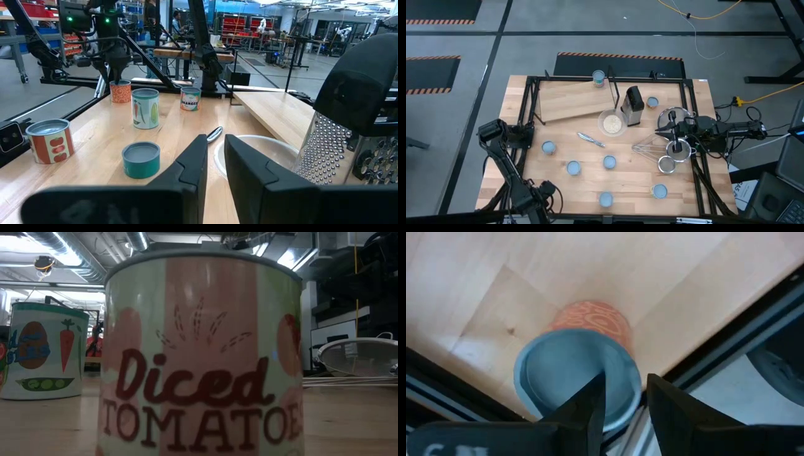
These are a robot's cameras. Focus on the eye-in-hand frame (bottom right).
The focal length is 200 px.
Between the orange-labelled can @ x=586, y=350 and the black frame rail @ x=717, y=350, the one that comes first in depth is the orange-labelled can.
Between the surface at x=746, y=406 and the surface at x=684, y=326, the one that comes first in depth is the surface at x=684, y=326.
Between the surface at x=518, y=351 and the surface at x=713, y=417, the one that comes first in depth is the surface at x=713, y=417.
